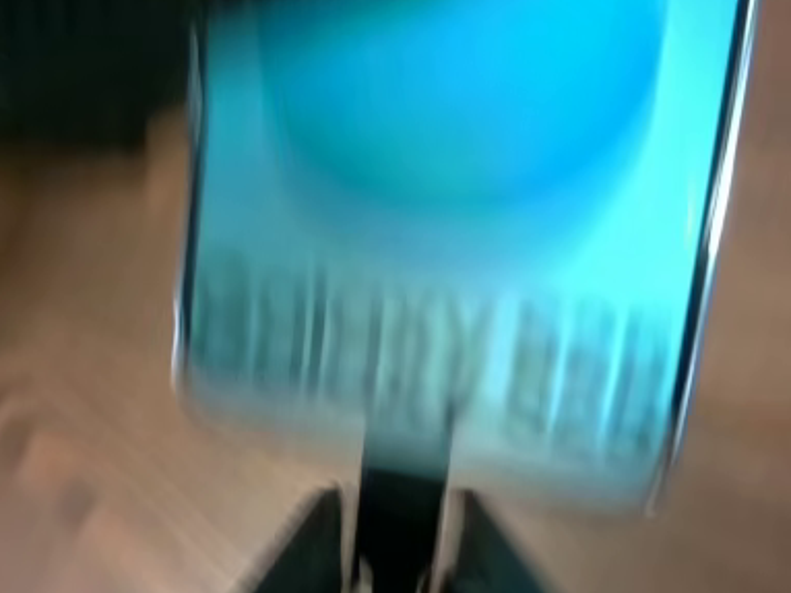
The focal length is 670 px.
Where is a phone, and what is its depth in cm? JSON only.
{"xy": [463, 98], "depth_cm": 8.2}
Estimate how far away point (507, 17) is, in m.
0.080
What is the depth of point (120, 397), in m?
0.585
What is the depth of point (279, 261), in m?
0.090
